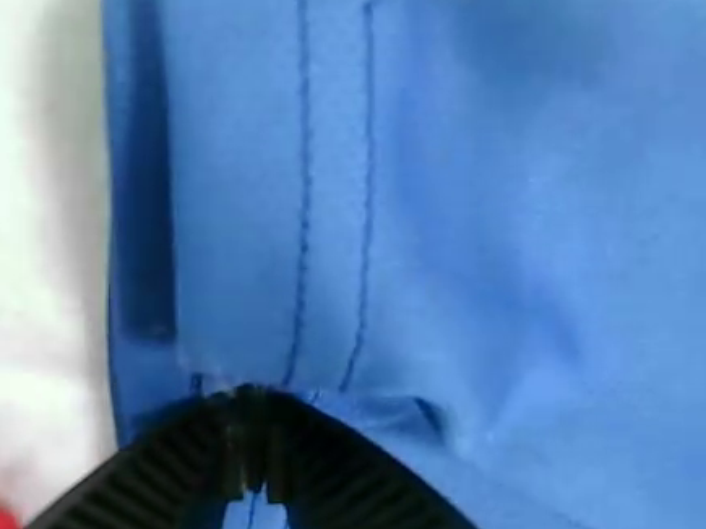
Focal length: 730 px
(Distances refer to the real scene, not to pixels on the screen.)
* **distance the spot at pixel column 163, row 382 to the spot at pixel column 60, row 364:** 1.9 cm.
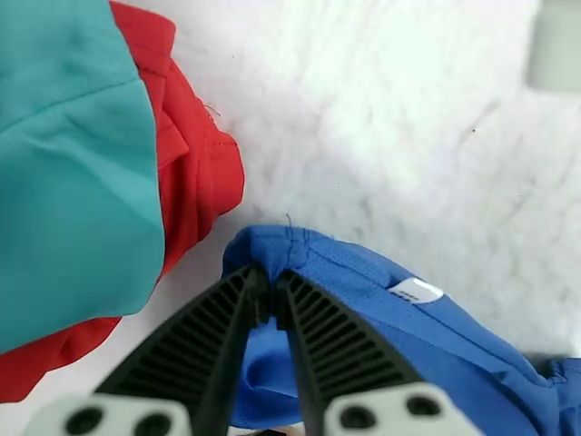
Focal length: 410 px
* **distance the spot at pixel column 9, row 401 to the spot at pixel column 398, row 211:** 19.9 cm.
